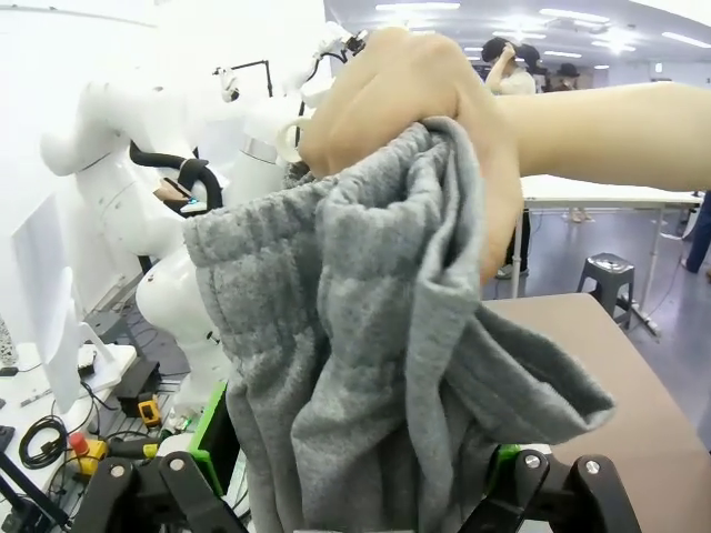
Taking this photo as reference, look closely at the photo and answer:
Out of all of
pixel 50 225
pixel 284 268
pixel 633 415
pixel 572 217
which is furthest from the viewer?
pixel 572 217

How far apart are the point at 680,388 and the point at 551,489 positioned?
7.467 ft

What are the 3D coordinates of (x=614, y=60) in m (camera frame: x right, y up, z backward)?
(4.210, 3.522, -4.876)

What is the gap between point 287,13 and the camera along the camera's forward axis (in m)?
3.482

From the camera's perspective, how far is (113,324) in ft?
6.314

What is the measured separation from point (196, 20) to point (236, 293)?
4.735m

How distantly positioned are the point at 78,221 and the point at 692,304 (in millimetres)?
4654

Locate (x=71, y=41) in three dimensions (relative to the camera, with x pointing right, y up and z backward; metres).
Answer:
(-2.308, 1.912, -2.253)

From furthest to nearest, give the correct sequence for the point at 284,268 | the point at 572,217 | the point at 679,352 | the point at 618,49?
the point at 618,49, the point at 572,217, the point at 679,352, the point at 284,268

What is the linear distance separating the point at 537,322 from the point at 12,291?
107.45 inches

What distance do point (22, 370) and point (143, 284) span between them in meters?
0.776

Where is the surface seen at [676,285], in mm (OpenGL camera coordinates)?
(2497, -69, -2428)

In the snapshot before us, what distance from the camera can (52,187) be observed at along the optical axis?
7.395 ft

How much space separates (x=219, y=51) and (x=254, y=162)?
416.8cm

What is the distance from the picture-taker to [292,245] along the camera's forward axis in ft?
0.338

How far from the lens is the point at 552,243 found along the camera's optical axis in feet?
11.281

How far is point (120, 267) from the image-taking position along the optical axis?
3.139 meters

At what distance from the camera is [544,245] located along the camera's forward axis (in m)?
3.395

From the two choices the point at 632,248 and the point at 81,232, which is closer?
the point at 81,232

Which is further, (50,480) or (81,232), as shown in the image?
(81,232)

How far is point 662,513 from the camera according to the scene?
341 mm

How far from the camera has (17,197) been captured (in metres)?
1.895
